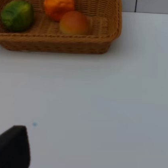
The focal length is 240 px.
the tan basket at pixel (57, 44) side relative to gripper (left/right) - Left
the tan basket at pixel (57, 44) forward separation from the jaw tips along the tool axis - 15.4 inches
